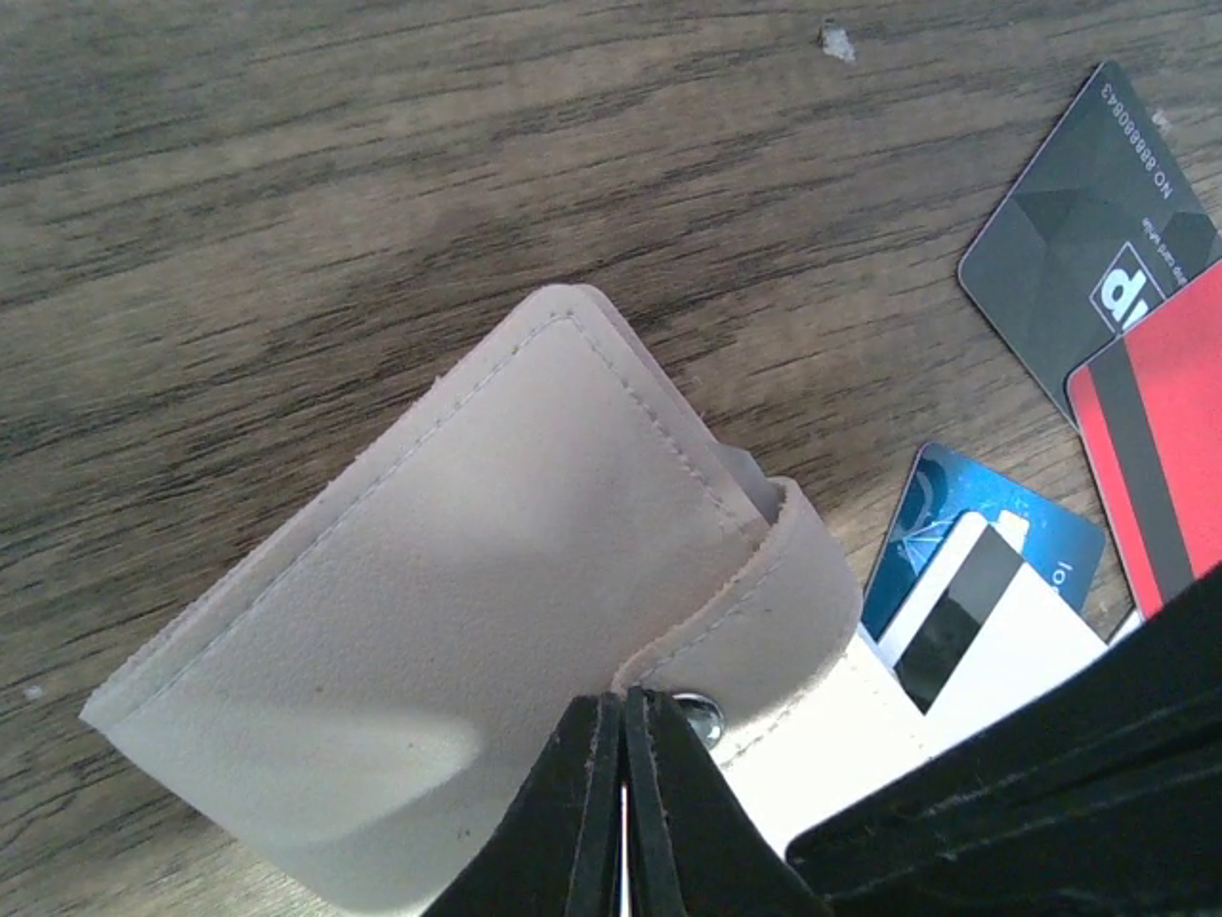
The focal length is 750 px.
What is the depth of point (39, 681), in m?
0.088
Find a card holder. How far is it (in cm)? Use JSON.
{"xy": [545, 539], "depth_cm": 9.0}
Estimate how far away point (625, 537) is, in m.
0.094
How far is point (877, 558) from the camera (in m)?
0.131
